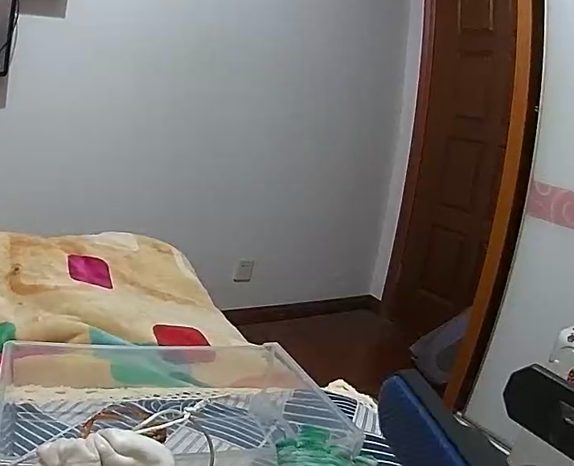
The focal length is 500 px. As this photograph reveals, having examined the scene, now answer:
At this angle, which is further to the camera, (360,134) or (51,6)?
(360,134)

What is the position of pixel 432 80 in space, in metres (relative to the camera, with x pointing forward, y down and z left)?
(2.339, -0.747, -0.759)

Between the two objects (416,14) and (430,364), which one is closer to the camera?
(430,364)

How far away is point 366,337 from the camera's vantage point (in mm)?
2331

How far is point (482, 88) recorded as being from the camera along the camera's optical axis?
6.894ft

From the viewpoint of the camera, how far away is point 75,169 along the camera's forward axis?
5.195 ft

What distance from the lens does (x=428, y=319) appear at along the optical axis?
93.66 inches

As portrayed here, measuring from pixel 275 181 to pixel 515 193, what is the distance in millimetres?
1070

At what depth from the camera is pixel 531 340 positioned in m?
1.321

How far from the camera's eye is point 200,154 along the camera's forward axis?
186.5cm

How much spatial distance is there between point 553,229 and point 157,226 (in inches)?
54.65

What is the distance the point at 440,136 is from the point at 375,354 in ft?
3.511

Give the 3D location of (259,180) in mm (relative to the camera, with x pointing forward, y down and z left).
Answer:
(2070, -220, 114)

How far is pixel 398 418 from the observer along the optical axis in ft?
0.372

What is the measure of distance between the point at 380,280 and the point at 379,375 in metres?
0.782

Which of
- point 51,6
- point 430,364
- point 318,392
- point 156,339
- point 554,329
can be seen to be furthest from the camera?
point 430,364

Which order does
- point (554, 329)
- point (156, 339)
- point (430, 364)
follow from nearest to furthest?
point (156, 339) → point (554, 329) → point (430, 364)

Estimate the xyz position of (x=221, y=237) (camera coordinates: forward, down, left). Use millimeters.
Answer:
(2030, 18, 269)

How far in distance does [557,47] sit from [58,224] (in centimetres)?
173.3

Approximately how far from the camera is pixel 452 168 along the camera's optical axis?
2270 mm

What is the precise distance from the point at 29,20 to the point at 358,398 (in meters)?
1.497

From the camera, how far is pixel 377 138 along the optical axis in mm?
2436

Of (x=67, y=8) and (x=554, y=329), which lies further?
(x=67, y=8)
